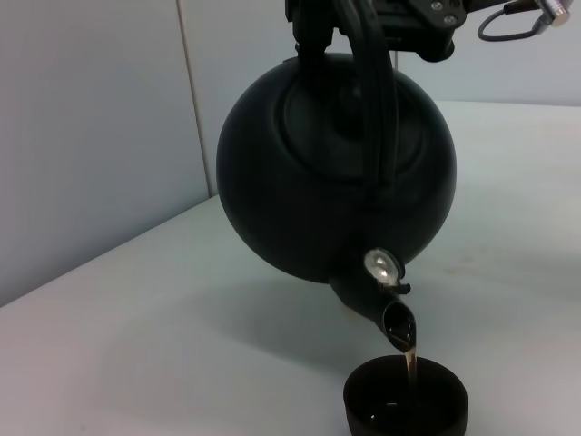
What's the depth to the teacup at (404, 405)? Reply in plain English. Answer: In this image, the depth of the teacup at (404, 405) is roughly 0.261m.
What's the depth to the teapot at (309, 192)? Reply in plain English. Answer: In this image, the depth of the teapot at (309, 192) is roughly 0.228m.
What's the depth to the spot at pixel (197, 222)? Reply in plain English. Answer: In this image, the depth of the spot at pixel (197, 222) is roughly 0.490m.
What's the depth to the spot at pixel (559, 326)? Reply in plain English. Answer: In this image, the depth of the spot at pixel (559, 326) is roughly 0.308m.
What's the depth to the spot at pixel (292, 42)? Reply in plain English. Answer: In this image, the depth of the spot at pixel (292, 42) is roughly 0.597m.
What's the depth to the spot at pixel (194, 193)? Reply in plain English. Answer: In this image, the depth of the spot at pixel (194, 193) is roughly 0.531m.
